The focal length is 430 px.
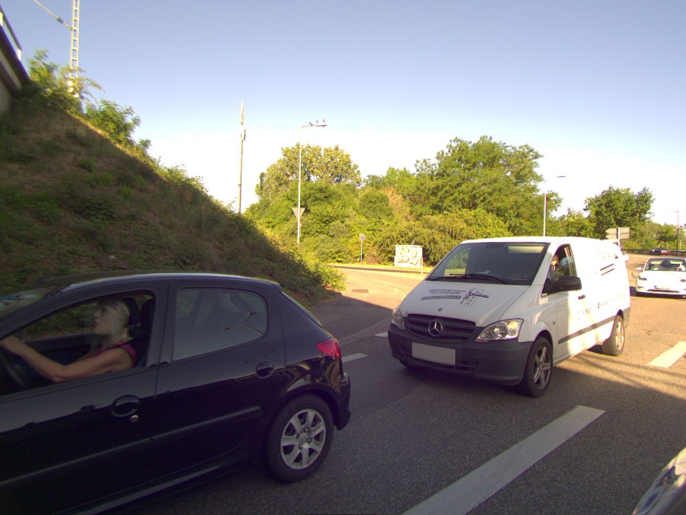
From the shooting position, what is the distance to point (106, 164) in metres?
12.4

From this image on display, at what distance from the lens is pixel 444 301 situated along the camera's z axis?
5193 mm

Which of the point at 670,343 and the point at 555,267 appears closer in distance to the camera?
the point at 555,267

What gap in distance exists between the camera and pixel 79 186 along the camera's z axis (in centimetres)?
1007

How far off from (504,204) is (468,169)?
645cm

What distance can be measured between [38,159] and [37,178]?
1240 millimetres

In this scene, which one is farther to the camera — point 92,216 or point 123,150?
point 123,150

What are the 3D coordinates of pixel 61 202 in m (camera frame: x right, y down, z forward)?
(-6.37, -1.20, 9.61)

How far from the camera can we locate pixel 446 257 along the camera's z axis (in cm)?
639

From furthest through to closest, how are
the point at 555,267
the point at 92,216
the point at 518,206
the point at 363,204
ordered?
the point at 363,204, the point at 518,206, the point at 92,216, the point at 555,267

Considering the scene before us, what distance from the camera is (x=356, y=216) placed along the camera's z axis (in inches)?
1877

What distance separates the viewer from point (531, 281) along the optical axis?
5074 mm

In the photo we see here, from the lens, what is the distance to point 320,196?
5341 centimetres

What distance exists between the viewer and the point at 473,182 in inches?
1908

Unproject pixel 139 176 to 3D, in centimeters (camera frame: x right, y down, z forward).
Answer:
(-607, -232, 1267)

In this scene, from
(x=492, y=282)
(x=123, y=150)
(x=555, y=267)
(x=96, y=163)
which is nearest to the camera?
(x=492, y=282)

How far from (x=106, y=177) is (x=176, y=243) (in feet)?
9.92

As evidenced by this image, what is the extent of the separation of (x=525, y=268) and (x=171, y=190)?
10.1 meters

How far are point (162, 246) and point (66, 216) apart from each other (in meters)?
1.98

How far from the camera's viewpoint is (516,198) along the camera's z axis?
44.2 metres

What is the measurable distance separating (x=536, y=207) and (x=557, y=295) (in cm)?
4626

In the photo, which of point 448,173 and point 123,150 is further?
point 448,173

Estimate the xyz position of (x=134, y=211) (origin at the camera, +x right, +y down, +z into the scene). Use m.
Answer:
(-5.05, -1.07, 10.29)
